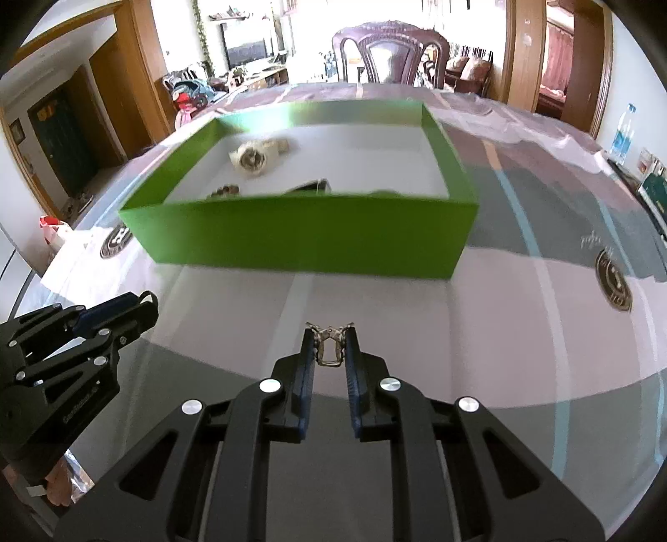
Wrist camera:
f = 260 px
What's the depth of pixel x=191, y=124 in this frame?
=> 53.5 centimeters
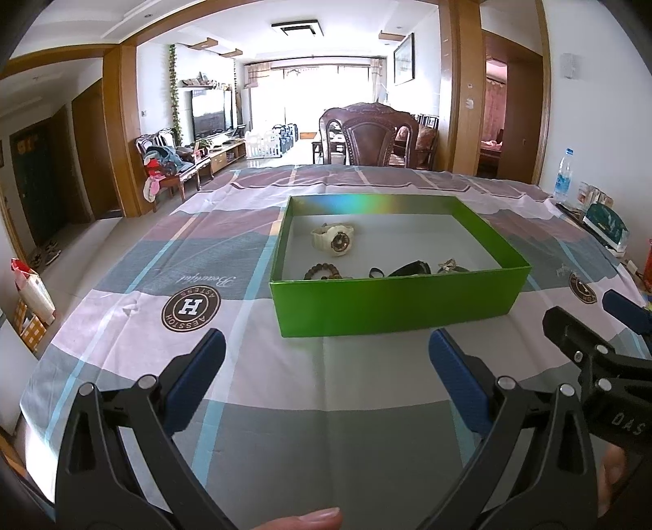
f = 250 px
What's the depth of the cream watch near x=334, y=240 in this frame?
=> 34.5 centimeters
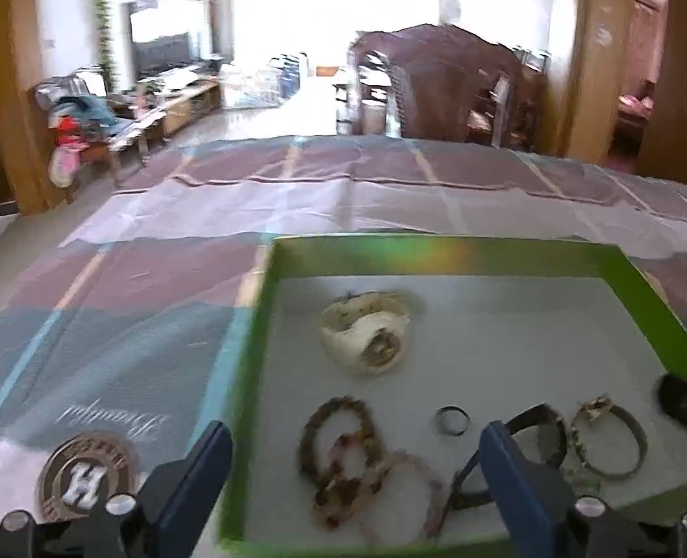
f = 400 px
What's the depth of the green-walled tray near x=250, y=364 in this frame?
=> 19.1 centimeters
